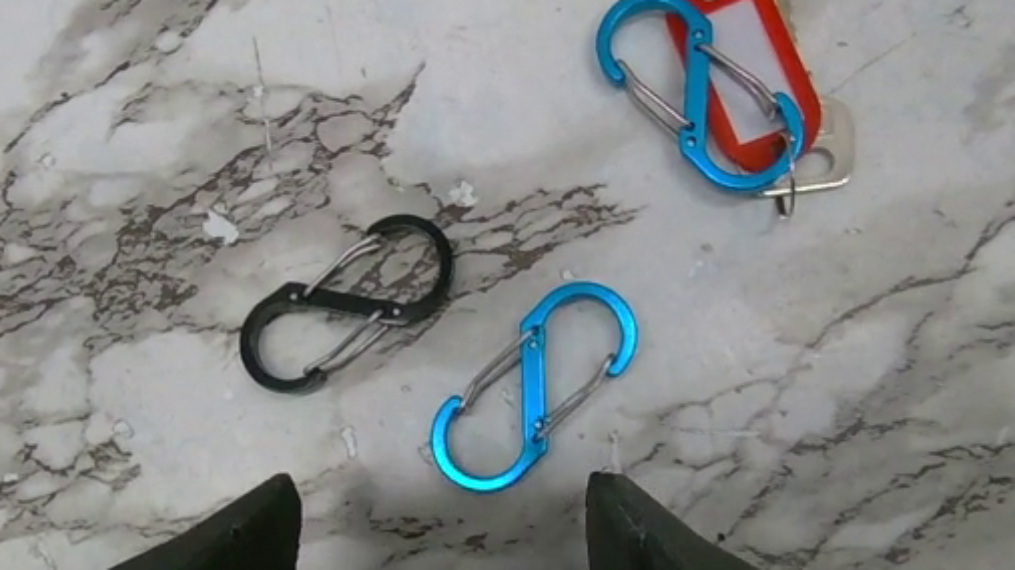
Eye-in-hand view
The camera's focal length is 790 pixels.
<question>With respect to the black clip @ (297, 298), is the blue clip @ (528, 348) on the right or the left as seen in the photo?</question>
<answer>right</answer>
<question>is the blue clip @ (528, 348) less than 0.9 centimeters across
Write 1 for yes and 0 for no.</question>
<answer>0</answer>
